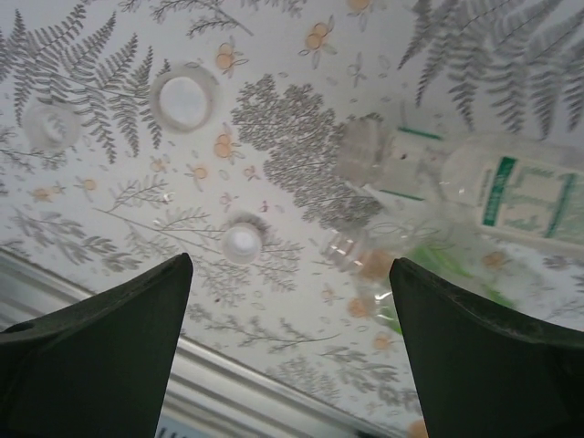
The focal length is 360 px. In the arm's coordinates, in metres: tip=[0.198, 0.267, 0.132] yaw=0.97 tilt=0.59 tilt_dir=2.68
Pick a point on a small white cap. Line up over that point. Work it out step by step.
Small white cap: at (244, 243)
Where the gripper would land: (307, 197)
Offset right in the picture ≈ -0.046 m
Offset up in the picture ≈ -0.034 m
Picture right, in the arm's axes = (cos(yaw), sin(yaw)) = (cos(0.97), sin(0.97)) = (0.565, 0.825)
Picture up, in the arm's axes = (-sin(yaw), cos(yaw)) = (-0.825, 0.565)
Move = offset right × picture right + offset up × picture up = -0.046 × (0.565, 0.825) + (-0.034) × (-0.825, 0.565) = (0.002, -0.057) m
Goal = tip + move = (0.198, 0.267) + (0.002, -0.057) = (0.200, 0.210) m
Distance to move = √(0.002² + (-0.057)²) = 0.057 m
Lined up to begin with (within 0.02 m)? 0.057 ≥ 0.02, so no
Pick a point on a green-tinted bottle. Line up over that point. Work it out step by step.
Green-tinted bottle: at (374, 260)
Where the gripper would land: (307, 197)
Offset right in the picture ≈ 0.053 m
Offset up in the picture ≈ -0.049 m
Picture right, in the arm's axes = (cos(yaw), sin(yaw)) = (cos(0.97), sin(0.97)) = (0.565, 0.825)
Picture up, in the arm's axes = (-sin(yaw), cos(yaw)) = (-0.825, 0.565)
Move = offset right × picture right + offset up × picture up = 0.053 × (0.565, 0.825) + (-0.049) × (-0.825, 0.565) = (0.070, 0.016) m
Goal = tip + move = (0.198, 0.267) + (0.070, 0.016) = (0.268, 0.283) m
Distance to move = √(0.070² + 0.016²) = 0.072 m
Lined up to begin with (within 0.02 m)? 0.072 ≥ 0.02, so no
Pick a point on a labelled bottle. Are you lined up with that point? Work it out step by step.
Labelled bottle: at (511, 187)
Where the gripper would land: (307, 197)
Offset right in the picture ≈ 0.118 m
Offset up in the picture ≈ 0.021 m
Picture right, in the arm's axes = (cos(yaw), sin(yaw)) = (cos(0.97), sin(0.97)) = (0.565, 0.825)
Picture up, in the arm's axes = (-sin(yaw), cos(yaw)) = (-0.825, 0.565)
Move = offset right × picture right + offset up × picture up = 0.118 × (0.565, 0.825) + 0.021 × (-0.825, 0.565) = (0.049, 0.109) m
Goal = tip + move = (0.198, 0.267) + (0.049, 0.109) = (0.247, 0.376) m
Distance to move = √(0.049² + 0.109²) = 0.120 m
Lined up (within 0.02 m)? 0.120 ≥ 0.02, so no
